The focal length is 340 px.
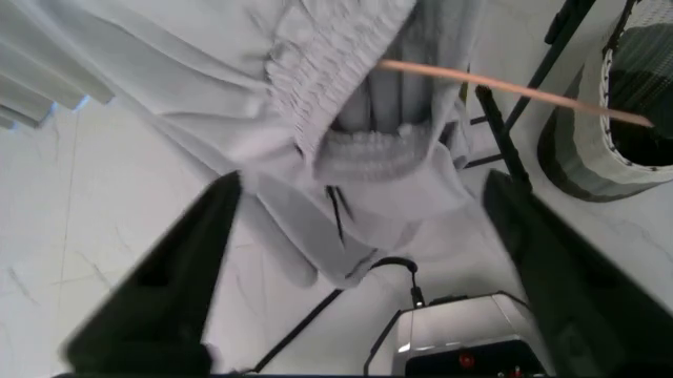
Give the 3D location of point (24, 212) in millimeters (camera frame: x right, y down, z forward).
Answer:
(-1334, 94, 1443)

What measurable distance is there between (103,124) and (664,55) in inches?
79.44

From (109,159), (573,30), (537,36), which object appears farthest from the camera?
(109,159)

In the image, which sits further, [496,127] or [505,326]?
[496,127]

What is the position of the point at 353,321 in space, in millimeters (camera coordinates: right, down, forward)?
(60, 408, 1055)

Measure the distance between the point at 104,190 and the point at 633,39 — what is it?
185.2 cm

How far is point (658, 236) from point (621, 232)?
0.296ft

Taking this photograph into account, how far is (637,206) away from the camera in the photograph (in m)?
1.005

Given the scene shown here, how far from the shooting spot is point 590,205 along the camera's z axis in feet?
3.373

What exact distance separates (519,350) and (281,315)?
0.688m

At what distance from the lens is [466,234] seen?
3.512 ft

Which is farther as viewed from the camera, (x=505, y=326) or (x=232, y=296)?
(x=232, y=296)

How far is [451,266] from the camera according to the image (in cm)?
105.1

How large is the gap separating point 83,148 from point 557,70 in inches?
75.83

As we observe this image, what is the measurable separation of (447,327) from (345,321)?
0.378m

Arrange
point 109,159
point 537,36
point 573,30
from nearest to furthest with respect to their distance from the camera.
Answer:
point 573,30 < point 537,36 < point 109,159

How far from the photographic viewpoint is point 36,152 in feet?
5.047

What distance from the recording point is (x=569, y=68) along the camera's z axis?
115.6cm

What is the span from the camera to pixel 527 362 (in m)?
0.729

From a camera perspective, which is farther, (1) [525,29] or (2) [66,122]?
(2) [66,122]

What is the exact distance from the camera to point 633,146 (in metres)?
1.033

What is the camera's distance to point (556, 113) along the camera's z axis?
3.231 ft

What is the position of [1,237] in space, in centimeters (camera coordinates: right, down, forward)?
(-141.1, 19.9, 142.2)
